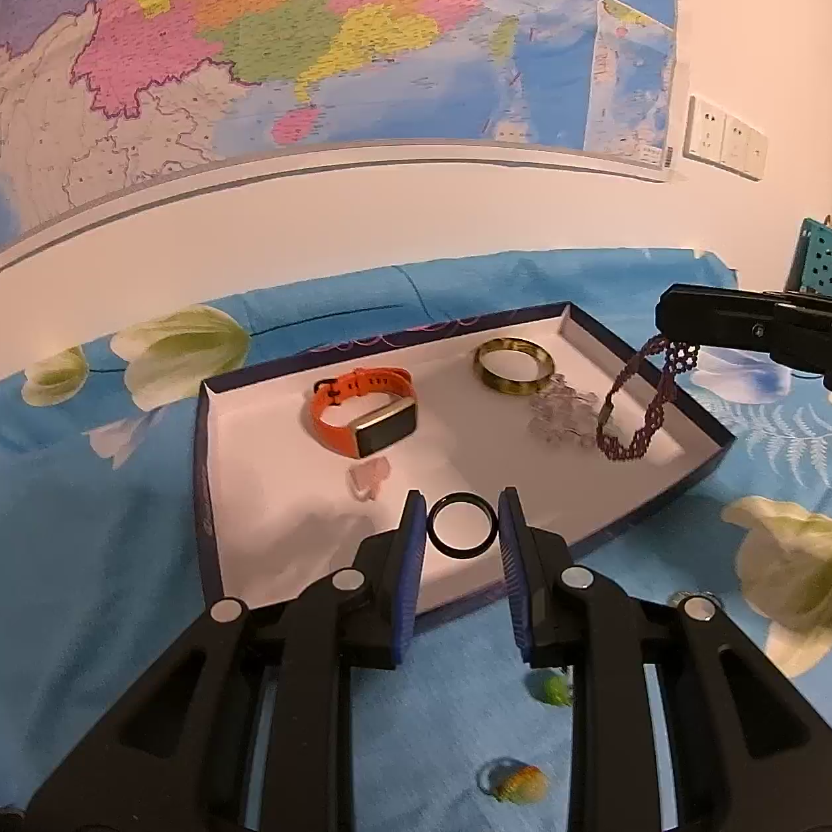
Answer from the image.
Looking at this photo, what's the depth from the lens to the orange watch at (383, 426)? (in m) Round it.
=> Its depth is about 0.22 m.
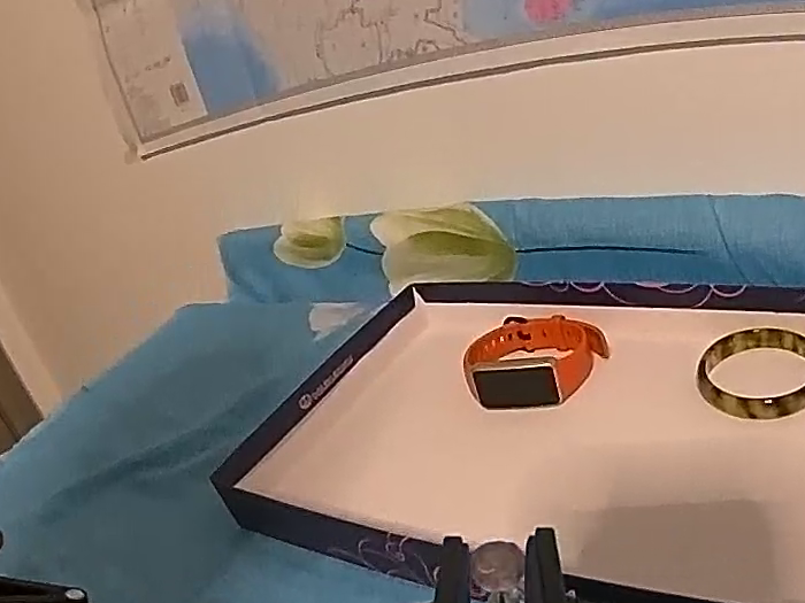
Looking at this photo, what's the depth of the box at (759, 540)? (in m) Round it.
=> Its depth is about 0.24 m.
